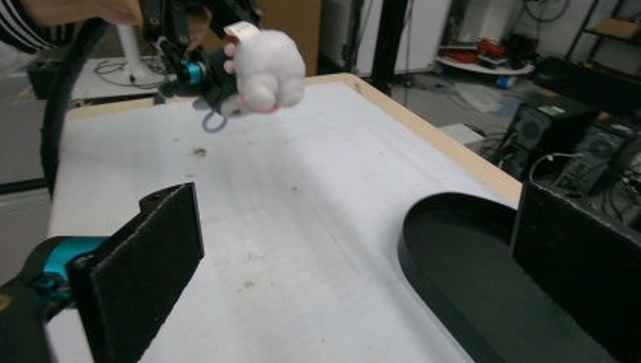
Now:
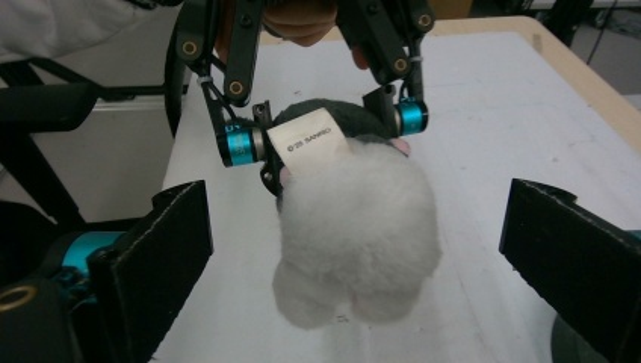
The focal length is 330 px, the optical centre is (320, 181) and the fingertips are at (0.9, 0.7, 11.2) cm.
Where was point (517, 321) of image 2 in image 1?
[375, 250]
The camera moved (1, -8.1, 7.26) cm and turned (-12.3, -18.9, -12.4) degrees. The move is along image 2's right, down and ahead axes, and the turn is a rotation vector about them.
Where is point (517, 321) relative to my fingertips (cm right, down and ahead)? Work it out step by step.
In image 1: (375, 250)
Lens distortion: small
Corrected for the turn = (375, 250) rotated by (12.3, 18.9, 12.4) degrees = (484, 205)
Shift in y = 205 - 321 = -116 px
Pixels from centre = 205 - 181 = 24 px
Depth = (focal length * move down - pixels from centre * move ahead) / shift = (330 * (-8.1) - 24 * 7.26) / (-116) = (-2673 - 174.24) / (-116) = -2847.24 / (-116) = 24.5 cm
Right of the camera ≈ 14.8 cm
Down from the camera ≈ 10.5 cm
Offset = (right, down, depth) - fingertips = (14.8, 10.5, 24.5) - (0.9, 0.7, 11.2) = (13.9, 9.8, 13.3) cm
Between the fingers? no
